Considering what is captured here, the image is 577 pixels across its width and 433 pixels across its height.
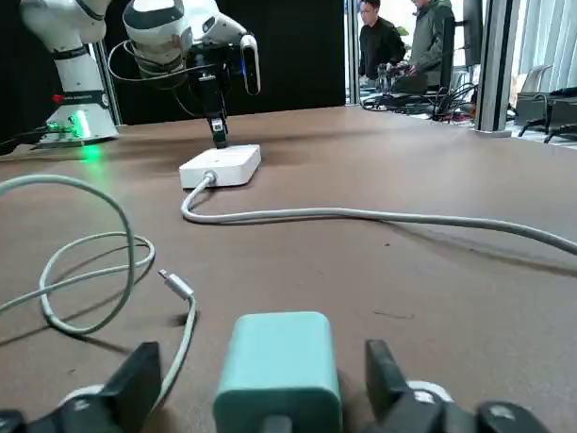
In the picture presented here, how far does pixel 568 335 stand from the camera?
166 millimetres

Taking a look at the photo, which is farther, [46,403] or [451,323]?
[451,323]

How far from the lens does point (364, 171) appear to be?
49.3 cm

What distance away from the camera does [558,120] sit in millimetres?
658

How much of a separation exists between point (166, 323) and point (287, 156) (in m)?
0.479

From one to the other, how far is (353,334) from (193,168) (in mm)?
340

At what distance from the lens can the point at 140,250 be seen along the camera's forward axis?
295mm

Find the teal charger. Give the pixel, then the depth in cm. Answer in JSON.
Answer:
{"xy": [276, 360], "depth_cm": 12.8}

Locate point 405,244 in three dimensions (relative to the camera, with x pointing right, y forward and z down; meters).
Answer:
(0.086, 0.269, 0.021)

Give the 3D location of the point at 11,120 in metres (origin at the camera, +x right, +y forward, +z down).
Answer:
(-0.819, 1.066, -0.285)

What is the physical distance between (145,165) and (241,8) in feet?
4.264

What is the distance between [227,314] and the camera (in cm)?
20.2

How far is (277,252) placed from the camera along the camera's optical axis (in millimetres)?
273

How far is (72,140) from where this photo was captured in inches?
41.36

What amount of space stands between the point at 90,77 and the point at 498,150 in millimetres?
1082

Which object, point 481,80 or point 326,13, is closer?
point 481,80

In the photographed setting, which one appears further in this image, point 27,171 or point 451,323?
point 27,171

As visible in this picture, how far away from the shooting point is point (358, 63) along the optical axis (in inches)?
71.72
